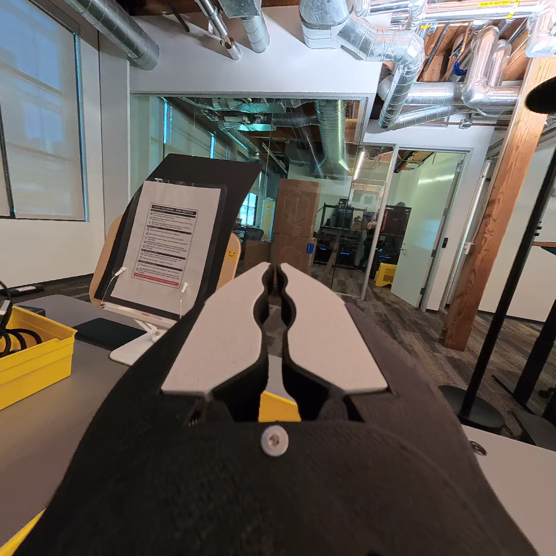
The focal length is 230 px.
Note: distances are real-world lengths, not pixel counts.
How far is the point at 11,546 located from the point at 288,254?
122.97 inches

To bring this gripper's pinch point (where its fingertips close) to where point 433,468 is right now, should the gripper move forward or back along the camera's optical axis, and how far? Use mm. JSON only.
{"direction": "back", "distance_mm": 99}

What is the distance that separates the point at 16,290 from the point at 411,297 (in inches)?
206.78

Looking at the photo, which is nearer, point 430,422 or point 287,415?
point 430,422

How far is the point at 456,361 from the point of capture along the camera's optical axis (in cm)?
227.1

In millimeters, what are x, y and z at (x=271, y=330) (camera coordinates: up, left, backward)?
(-540, 64, -2385)

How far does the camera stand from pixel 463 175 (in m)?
3.30

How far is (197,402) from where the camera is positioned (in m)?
0.06

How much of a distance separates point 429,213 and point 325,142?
2574mm

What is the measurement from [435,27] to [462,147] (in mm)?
1477

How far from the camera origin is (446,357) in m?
2.35

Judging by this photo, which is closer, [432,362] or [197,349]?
[197,349]

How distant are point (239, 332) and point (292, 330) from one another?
0.02 m

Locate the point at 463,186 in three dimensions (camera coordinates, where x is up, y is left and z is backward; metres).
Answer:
(1.300, -2.647, -3.329)

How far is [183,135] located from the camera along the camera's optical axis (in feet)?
14.73

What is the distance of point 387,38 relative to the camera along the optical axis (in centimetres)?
200.7

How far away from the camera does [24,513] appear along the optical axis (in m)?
0.28

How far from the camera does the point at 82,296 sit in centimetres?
258.4

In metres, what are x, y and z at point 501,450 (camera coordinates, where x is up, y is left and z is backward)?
(-0.370, -0.477, -0.499)

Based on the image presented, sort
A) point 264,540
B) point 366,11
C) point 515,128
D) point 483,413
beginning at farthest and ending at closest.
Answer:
point 515,128 → point 366,11 → point 483,413 → point 264,540

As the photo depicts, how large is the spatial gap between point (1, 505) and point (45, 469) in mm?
45

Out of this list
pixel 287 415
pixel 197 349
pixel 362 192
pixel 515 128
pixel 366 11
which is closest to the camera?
pixel 197 349

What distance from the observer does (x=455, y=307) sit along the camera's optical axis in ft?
8.22

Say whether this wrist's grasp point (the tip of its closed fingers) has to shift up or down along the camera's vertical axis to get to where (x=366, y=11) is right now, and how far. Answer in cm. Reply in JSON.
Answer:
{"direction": "up", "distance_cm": 214.0}

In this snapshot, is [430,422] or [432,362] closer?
[430,422]

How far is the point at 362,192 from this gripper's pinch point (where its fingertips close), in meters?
4.76

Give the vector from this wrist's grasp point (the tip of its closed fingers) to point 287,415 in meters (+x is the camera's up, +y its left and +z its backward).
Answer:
(-0.225, -0.017, -0.226)
